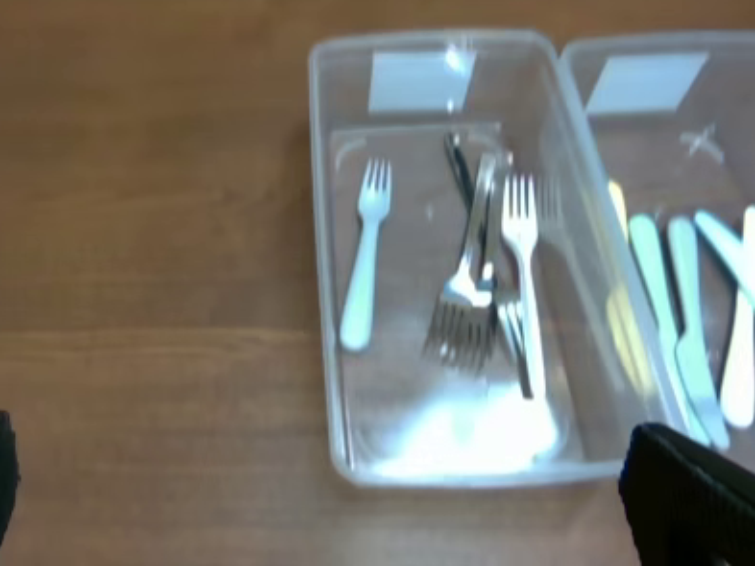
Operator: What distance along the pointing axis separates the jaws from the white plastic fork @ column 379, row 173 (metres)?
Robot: About 0.411 metres
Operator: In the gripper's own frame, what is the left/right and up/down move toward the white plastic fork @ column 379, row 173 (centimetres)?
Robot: Right by 4.6 centimetres, down by 11.8 centimetres
